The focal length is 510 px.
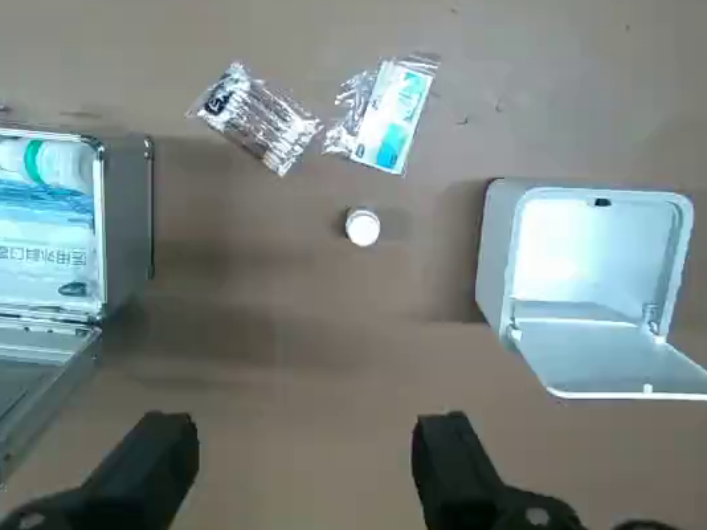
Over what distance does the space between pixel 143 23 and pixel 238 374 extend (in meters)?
0.380

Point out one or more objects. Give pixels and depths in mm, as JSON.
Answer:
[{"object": "open grey waste bin", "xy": [573, 289], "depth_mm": 556}, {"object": "small white medicine bottle", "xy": [364, 227], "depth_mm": 491}, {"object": "open metal medical kit", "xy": [4, 245], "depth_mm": 488}]

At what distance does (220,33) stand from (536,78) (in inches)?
12.27

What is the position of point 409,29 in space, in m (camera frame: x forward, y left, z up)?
(0.491, -0.054, 0.226)

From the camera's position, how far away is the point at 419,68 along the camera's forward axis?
501 millimetres

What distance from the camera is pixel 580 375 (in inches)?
15.51

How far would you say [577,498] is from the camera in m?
0.635

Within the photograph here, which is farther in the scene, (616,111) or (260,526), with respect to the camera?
(260,526)

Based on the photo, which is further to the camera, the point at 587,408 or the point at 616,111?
the point at 587,408

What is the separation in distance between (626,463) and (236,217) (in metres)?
0.544

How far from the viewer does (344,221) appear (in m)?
0.540

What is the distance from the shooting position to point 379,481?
2.052ft

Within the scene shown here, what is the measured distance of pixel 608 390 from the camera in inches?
14.80

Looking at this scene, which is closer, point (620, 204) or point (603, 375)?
point (603, 375)

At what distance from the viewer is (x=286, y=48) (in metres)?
0.494

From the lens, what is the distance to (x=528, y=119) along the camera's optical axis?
51.5 cm

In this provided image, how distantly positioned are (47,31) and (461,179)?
436 mm

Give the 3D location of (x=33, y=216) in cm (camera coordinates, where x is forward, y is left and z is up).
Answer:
(47.0, 30.1, 4.6)
